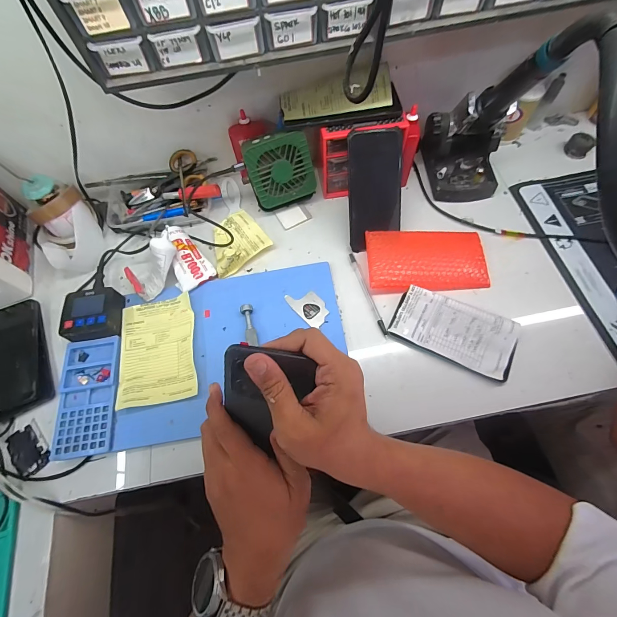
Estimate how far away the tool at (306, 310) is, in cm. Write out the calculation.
Opposite edges: (285, 295), (320, 328)
Real span parallel to the image plane ≈ 7.0 cm
Span in the image = √((320 - 285)² + (328 - 295)²) = 48 px
Focal length ≈ 320 px
Distance = focal length · real span / span in the image = 320 · 7.0 / 48 = 46.7 cm
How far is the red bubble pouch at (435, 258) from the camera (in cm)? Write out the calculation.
Opposite edges: (367, 265), (486, 260)
Real span parallel to the image plane ≈ 18.0 cm
Span in the image = √((486 - 367)² + (265 - 260)²) = 119 px
Distance = focal length · real span / span in the image = 320 · 18.0 / 119 = 48.4 cm
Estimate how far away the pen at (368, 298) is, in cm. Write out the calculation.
Opposite edges: (350, 253), (387, 335)
Real span parallel to the image plane ≈ 13.3 cm
Span in the image = √((387 - 350)² + (335 - 253)²) = 90 px
Distance = focal length · real span / span in the image = 320 · 13.3 / 90 = 47.3 cm
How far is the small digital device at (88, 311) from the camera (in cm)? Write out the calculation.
Opposite edges: (61, 314), (121, 314)
Real span parallel to the image plane ≈ 8.7 cm
Span in the image = 121 - 61 = 60 px
Distance = focal length · real span / span in the image = 320 · 8.7 / 60 = 46.4 cm
